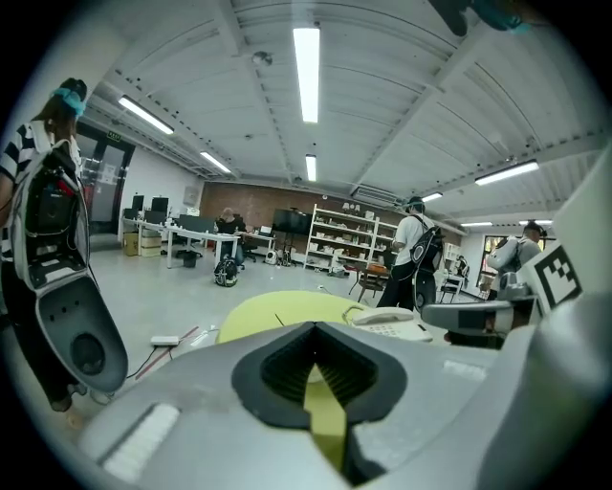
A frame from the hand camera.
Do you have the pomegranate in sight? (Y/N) N
